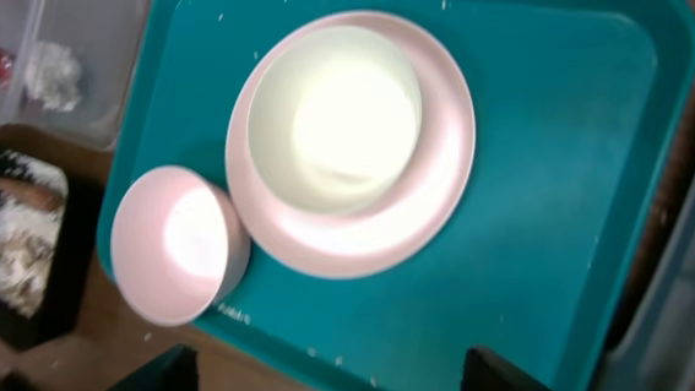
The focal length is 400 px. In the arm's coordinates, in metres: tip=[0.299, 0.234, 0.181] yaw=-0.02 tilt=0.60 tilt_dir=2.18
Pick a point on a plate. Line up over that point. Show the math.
Plate: at (349, 245)
Going straight down, the gripper lands at: (435, 283)
Gap right in the picture ≈ -0.058 m
Gap up in the picture ≈ 0.025 m
Picture right, in the arm's axes = (cos(yaw), sin(yaw)) = (cos(-0.02), sin(-0.02)) = (1.000, -0.020)
Picture up, in the arm's axes = (-sin(yaw), cos(yaw)) = (0.020, 1.000)
Move = gap right * picture right + gap up * picture up = -0.058 * (1.000, -0.020) + 0.025 * (0.020, 1.000) = (-0.058, 0.026) m
Target = tip + move = (0.299, 0.234) + (-0.058, 0.026) = (0.241, 0.260) m
Length of the move = sqrt((-0.058)^2 + 0.026^2) = 0.064 m
Lined up already (within 0.02 m)? 0.064 >= 0.02, so no
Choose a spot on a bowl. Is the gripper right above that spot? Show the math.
Bowl: at (180, 240)
Going straight down, the gripper lands at: (435, 283)
Gap right in the picture ≈ -0.221 m
Gap up in the picture ≈ 0.028 m
Picture right, in the arm's axes = (cos(yaw), sin(yaw)) = (cos(-0.02), sin(-0.02)) = (1.000, -0.020)
Picture up, in the arm's axes = (-sin(yaw), cos(yaw)) = (0.020, 1.000)
Move = gap right * picture right + gap up * picture up = -0.221 * (1.000, -0.020) + 0.028 * (0.020, 1.000) = (-0.220, 0.032) m
Target = tip + move = (0.299, 0.234) + (-0.220, 0.032) = (0.079, 0.266) m
Length of the move = sqrt((-0.220)^2 + 0.032^2) = 0.222 m
Lined up (within 0.02 m)? 0.222 >= 0.02, so no
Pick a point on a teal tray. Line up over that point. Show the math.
Teal tray: at (579, 66)
Going straight down, the gripper lands at: (435, 283)
Gap right in the picture ≈ 0.087 m
Gap up in the picture ≈ 0.134 m
Picture right, in the arm's axes = (cos(yaw), sin(yaw)) = (cos(-0.02), sin(-0.02)) = (1.000, -0.020)
Picture up, in the arm's axes = (-sin(yaw), cos(yaw)) = (0.020, 1.000)
Move = gap right * picture right + gap up * picture up = 0.087 * (1.000, -0.020) + 0.134 * (0.020, 1.000) = (0.090, 0.132) m
Target = tip + move = (0.299, 0.234) + (0.090, 0.132) = (0.389, 0.366) m
Length of the move = sqrt(0.090^2 + 0.132^2) = 0.160 m
Lined up already (within 0.02 m)? 0.160 >= 0.02, so no
